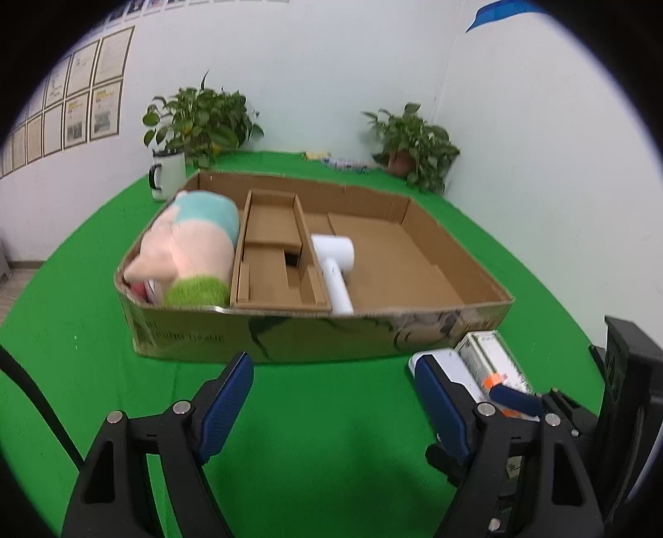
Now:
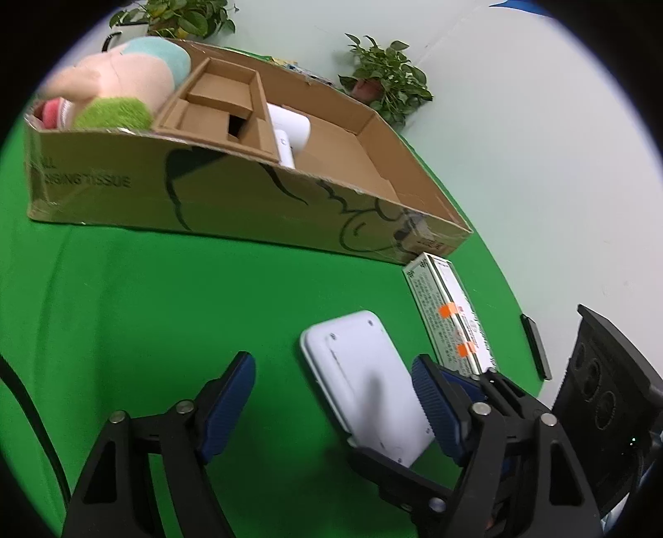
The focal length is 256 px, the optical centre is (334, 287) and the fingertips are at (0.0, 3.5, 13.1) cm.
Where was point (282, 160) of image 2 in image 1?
[334, 303]
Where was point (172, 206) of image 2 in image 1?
[259, 349]
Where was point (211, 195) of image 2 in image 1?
[287, 340]
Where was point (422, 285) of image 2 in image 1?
[469, 363]
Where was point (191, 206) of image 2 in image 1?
[274, 348]
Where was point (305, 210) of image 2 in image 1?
[359, 335]
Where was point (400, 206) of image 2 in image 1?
[436, 311]
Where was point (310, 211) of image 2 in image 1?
[364, 335]
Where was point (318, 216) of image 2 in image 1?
[371, 337]
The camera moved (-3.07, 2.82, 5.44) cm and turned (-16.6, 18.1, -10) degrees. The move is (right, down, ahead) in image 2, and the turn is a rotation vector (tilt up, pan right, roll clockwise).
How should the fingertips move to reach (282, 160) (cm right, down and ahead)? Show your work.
Match in image 1: (334, 303)
Lens distortion: too large to triangulate
Depth by eye ≈ 19.1 cm
Right of the camera ≈ -4.4 cm
Down from the camera ≈ -10.6 cm
From the fingertips = (right, down, depth) − fingertips = (-4.4, -10.6, 19.1) − (0.0, 3.5, 13.1) = (-4.4, -14.1, 6.0) cm
Between the fingers? no
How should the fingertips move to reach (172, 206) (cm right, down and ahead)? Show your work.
Match in image 1: (259, 349)
Lens distortion: too large to triangulate
Depth by eye ≈ 12.7 cm
Right of the camera ≈ -9.9 cm
Down from the camera ≈ -4.9 cm
From the fingertips = (right, down, depth) − fingertips = (-9.9, -4.9, 12.7) − (0.0, 3.5, 13.1) = (-9.9, -8.4, -0.4) cm
Between the fingers? no
